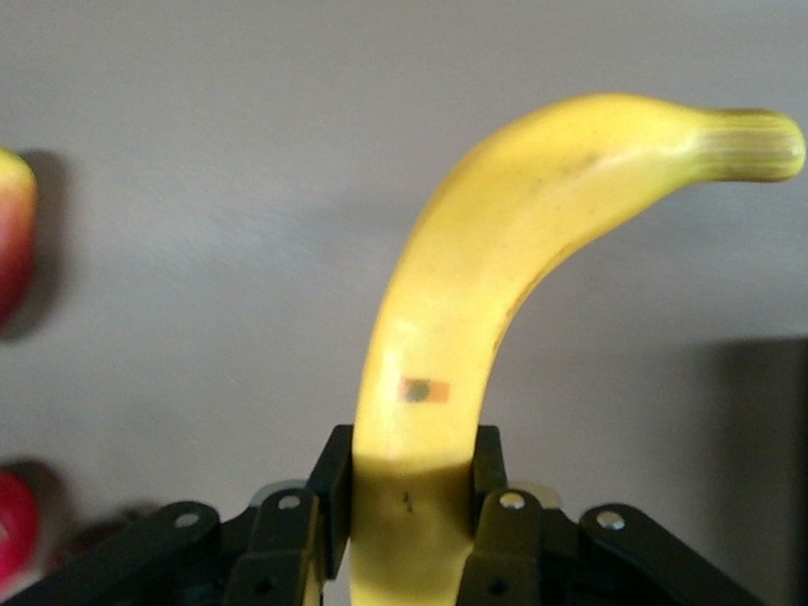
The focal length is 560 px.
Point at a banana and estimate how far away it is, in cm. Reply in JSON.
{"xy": [571, 170], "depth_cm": 12.9}
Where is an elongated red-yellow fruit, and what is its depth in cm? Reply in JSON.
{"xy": [7, 181], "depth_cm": 30.5}
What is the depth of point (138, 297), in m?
0.343
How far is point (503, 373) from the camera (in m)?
0.338
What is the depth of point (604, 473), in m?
0.340
